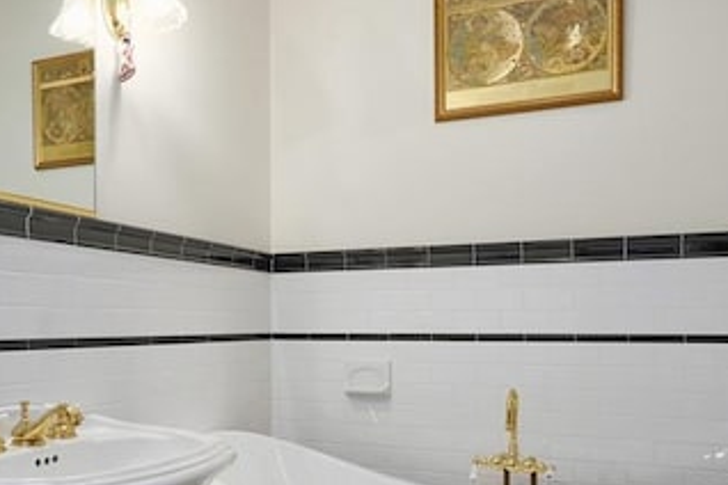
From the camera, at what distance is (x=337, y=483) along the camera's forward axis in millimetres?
2192

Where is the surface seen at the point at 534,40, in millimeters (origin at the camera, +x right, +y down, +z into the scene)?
(567, -676, 2567)

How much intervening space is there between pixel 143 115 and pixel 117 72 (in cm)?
15

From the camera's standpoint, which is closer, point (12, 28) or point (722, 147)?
point (12, 28)

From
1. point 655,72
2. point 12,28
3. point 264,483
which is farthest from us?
point 655,72

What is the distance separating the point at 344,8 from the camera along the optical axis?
2818 mm

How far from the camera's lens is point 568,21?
2531mm

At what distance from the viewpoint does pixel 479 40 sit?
103 inches

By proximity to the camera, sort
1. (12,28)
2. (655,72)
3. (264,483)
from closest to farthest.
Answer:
(12,28), (264,483), (655,72)

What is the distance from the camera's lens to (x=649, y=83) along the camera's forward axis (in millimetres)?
2445

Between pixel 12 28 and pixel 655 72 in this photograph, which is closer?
pixel 12 28

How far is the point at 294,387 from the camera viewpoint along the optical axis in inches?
104

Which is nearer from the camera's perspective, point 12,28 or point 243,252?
point 12,28

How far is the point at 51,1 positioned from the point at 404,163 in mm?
1320

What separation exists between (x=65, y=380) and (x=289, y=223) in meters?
1.30

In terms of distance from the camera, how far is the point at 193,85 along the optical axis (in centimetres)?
236

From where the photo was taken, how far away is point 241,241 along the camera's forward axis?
8.41ft

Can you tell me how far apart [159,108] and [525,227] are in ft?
4.24

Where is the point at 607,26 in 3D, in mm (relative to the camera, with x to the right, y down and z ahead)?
(781, -689, 2488)

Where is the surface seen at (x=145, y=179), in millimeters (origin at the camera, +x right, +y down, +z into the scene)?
(-668, -187, 2069)

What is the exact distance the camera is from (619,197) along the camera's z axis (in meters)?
2.42

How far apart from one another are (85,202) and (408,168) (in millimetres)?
1244

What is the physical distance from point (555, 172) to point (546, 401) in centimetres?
78
